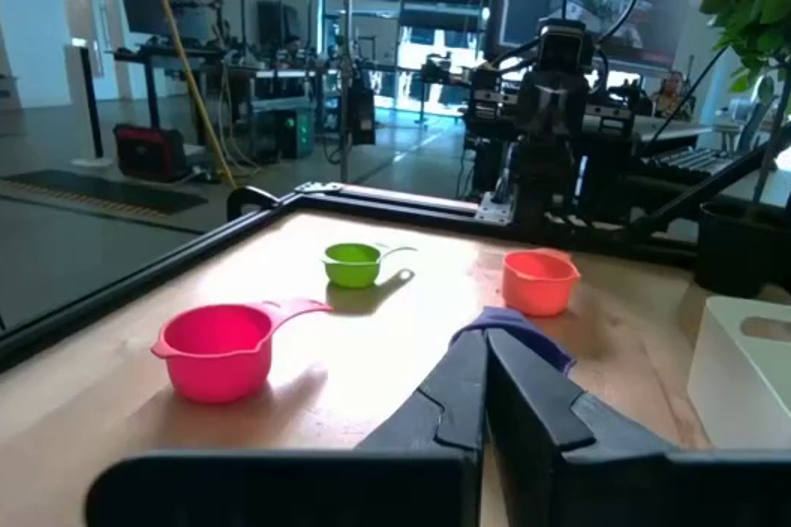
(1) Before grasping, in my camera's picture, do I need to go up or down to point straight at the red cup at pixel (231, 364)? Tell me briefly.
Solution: Go down.
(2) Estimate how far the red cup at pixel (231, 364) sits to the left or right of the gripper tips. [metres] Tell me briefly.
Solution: 0.155 m left to line up with the red cup at pixel (231, 364).
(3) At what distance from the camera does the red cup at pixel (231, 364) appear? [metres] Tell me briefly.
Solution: About 0.335 m from the camera.
